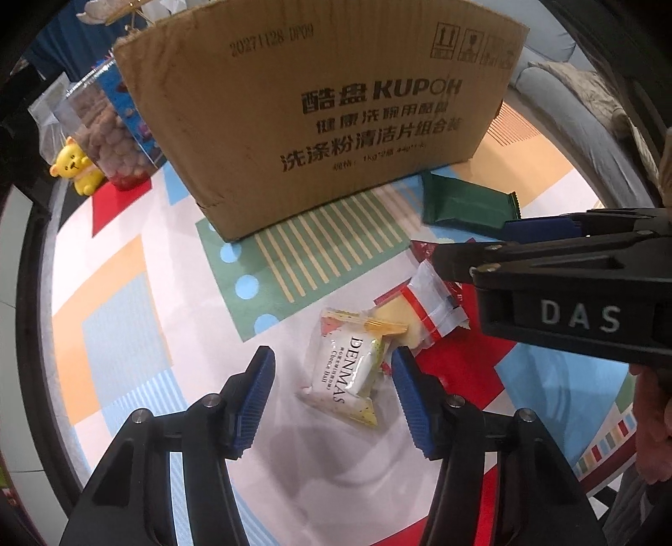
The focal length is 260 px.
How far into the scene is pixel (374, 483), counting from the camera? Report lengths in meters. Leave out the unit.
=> 0.126
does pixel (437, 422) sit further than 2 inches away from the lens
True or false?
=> true
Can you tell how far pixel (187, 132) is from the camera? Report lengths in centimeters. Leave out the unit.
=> 8.3
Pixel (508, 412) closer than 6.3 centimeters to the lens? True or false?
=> false
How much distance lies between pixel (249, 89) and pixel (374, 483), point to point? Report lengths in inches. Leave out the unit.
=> 8.6
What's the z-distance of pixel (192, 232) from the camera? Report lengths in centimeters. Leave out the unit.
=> 18.3
